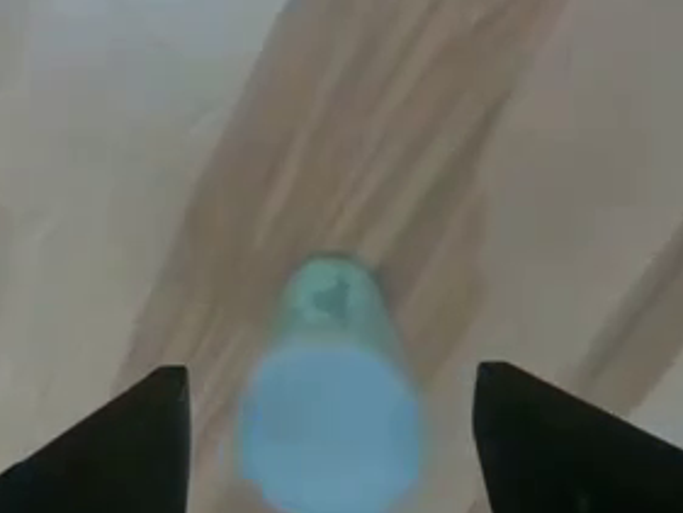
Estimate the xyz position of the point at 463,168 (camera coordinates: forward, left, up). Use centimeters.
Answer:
(16.5, -2.4, 1.8)

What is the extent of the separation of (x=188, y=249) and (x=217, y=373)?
0.030m

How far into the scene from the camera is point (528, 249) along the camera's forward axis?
169 millimetres

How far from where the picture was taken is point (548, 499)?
8.6 cm

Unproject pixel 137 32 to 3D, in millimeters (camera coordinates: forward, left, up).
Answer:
(158, 42, 46)

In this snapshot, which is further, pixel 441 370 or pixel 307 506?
pixel 441 370

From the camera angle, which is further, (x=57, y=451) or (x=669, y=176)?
(x=669, y=176)

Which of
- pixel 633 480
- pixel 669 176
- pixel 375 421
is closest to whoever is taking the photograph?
pixel 633 480

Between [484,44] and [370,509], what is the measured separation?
0.300 feet

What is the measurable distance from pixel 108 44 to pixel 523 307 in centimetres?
10.4

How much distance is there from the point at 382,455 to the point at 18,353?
0.323 ft

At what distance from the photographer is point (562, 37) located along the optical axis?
15.8cm

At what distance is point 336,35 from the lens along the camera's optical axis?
0.158m

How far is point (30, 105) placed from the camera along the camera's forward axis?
0.162 m

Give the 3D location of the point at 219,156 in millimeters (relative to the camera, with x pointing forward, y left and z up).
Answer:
(165, 26, 21)

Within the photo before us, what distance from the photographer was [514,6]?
15.7 centimetres

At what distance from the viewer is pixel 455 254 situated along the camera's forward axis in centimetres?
17.0

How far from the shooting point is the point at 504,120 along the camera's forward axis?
16.2 cm

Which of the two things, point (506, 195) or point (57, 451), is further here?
point (506, 195)

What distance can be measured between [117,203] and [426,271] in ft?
0.224

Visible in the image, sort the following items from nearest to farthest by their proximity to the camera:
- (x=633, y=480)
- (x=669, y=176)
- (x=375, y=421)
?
1. (x=633, y=480)
2. (x=375, y=421)
3. (x=669, y=176)

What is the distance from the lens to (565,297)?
0.565 feet

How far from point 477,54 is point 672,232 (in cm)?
5.5
